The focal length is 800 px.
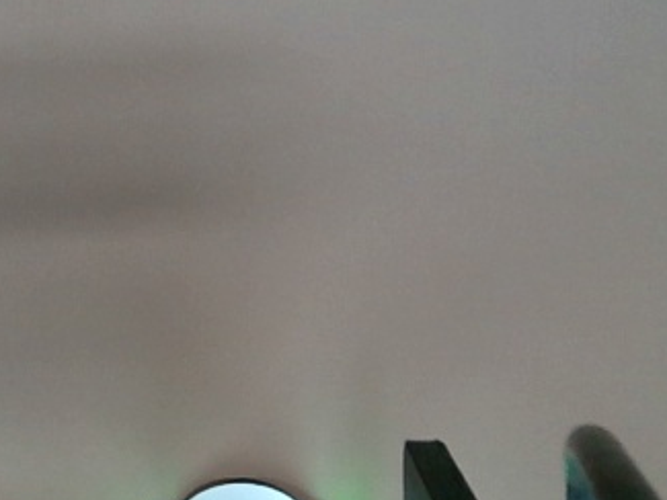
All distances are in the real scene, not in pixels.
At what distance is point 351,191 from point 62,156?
9.63 inches

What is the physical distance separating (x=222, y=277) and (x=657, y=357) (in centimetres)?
39.3

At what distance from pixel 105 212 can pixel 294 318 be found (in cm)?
19.2

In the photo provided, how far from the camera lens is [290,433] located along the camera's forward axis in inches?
30.32

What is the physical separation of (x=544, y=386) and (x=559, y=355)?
33 mm

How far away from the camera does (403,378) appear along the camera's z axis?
0.753m

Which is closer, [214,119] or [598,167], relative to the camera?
[214,119]

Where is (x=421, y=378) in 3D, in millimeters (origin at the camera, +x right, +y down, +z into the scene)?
(77, 114, 754)

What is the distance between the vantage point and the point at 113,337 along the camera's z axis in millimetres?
714

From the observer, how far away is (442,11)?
617 mm

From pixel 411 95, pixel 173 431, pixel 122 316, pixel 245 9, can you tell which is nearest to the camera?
pixel 245 9

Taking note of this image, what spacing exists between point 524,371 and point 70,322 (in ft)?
1.351

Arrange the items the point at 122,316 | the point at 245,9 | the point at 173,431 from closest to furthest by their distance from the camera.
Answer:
the point at 245,9, the point at 122,316, the point at 173,431

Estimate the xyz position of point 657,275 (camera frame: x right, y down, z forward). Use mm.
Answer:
(274, 19, 727)

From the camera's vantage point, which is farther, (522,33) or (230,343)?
(230,343)

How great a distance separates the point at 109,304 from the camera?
2.295ft

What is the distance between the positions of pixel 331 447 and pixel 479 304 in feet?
0.648

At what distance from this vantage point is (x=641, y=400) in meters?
0.779

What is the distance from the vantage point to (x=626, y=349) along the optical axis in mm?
756

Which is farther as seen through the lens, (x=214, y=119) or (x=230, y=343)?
(x=230, y=343)

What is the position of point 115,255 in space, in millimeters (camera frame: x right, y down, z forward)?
(-190, 5, 680)

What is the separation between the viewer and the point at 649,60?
647 mm

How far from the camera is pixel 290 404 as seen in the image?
2.481 feet
